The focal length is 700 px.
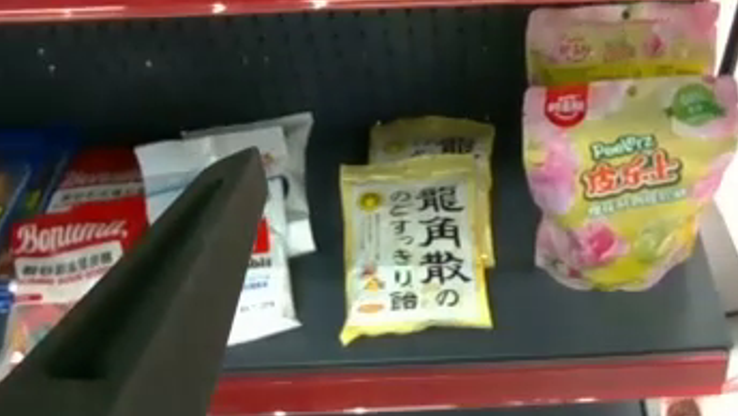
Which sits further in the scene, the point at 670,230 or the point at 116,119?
the point at 116,119

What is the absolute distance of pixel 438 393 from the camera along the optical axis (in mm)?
621

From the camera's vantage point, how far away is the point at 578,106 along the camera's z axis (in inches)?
20.84

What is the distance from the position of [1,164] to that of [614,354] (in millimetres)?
635

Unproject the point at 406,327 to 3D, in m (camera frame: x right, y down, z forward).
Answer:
(0.033, 0.105, 0.618)

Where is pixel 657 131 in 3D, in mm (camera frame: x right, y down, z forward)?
(225, -59, 525)

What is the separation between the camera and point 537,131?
535 mm

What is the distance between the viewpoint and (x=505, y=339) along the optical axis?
0.616m

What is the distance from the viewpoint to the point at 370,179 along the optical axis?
699 mm

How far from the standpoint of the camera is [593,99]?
528 millimetres

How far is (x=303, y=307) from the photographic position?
658mm

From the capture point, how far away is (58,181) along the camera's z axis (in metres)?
0.781

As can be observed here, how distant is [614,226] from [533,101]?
13.4 centimetres

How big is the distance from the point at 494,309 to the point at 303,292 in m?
0.177

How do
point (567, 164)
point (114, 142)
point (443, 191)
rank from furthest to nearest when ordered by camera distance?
point (114, 142) > point (443, 191) > point (567, 164)

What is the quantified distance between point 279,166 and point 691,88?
15.13 inches

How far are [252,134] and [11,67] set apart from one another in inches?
10.96

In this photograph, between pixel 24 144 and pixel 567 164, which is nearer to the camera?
pixel 567 164

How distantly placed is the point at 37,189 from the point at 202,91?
190 mm

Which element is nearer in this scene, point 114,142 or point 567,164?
point 567,164

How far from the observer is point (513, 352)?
1.994 ft

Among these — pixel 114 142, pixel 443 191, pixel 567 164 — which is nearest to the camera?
pixel 567 164

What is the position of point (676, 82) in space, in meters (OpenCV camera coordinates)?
(0.240, -0.098, 0.521)
